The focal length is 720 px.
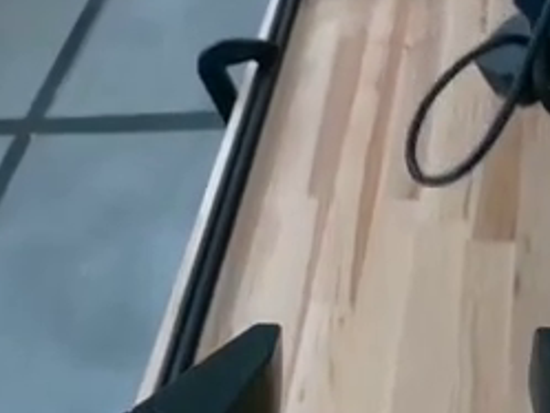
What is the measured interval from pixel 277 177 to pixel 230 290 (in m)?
0.137

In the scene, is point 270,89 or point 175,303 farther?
point 270,89

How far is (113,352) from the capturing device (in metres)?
1.822

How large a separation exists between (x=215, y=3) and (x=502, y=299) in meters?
2.235

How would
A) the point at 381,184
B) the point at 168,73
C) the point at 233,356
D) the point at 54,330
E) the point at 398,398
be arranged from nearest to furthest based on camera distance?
the point at 233,356, the point at 398,398, the point at 381,184, the point at 54,330, the point at 168,73

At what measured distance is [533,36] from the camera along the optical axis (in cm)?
42.4

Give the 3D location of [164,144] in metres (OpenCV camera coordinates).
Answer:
(-0.329, -0.186, 2.249)

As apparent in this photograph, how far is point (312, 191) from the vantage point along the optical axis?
733mm

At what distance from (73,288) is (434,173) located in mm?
1502

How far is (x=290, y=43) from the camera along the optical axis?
0.885 meters

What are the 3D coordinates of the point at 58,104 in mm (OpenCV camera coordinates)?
(-728, -343, 2548)

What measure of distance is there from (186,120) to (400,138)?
1610mm

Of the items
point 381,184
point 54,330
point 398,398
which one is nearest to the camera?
point 398,398

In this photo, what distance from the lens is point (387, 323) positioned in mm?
614

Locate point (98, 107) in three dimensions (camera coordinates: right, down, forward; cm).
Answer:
(-57.9, -32.8, 247.7)

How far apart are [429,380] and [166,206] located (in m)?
1.575

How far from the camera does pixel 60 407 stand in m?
1.773

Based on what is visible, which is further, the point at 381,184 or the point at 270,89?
the point at 270,89

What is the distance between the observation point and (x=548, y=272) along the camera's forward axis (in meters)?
0.590

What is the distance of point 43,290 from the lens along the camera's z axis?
2.036 metres

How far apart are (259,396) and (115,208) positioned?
6.897 ft

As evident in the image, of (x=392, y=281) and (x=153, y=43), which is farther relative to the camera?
(x=153, y=43)

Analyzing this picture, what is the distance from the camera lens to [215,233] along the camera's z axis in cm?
72.9
